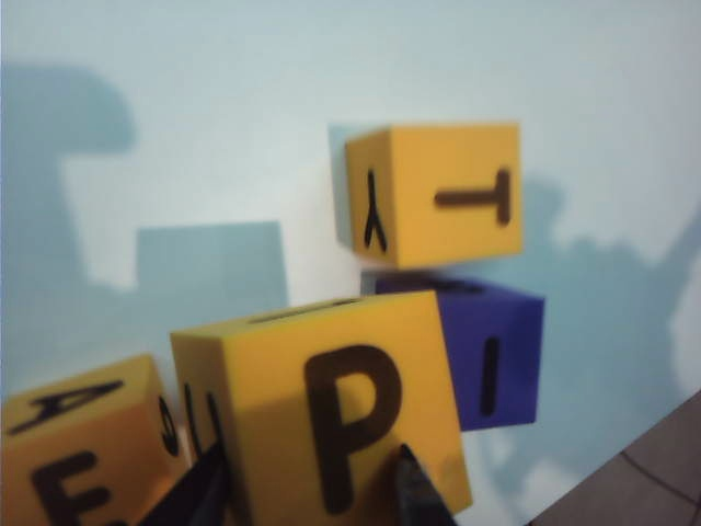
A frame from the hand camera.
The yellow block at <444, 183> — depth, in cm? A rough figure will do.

about 17 cm

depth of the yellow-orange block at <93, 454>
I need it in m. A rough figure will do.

about 0.14 m

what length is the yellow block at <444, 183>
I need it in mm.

about 66 mm

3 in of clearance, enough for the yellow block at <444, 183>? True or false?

true

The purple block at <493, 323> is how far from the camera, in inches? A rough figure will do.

about 7 in

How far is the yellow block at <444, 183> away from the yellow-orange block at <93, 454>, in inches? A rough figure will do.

about 5 in

